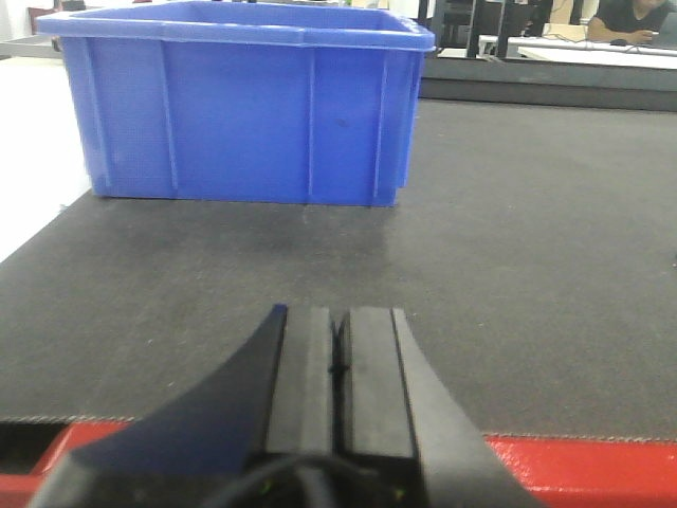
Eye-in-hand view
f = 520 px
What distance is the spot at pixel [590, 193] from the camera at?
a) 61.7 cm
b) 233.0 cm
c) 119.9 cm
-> a)
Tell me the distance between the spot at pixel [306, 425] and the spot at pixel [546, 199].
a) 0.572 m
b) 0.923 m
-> a)
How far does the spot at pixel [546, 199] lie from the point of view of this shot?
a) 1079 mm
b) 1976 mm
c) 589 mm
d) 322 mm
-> c)
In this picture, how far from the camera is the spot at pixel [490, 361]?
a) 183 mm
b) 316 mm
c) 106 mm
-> b)
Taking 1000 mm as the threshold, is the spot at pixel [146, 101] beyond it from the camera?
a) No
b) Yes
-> a)
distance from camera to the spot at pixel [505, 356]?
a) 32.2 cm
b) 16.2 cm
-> a)
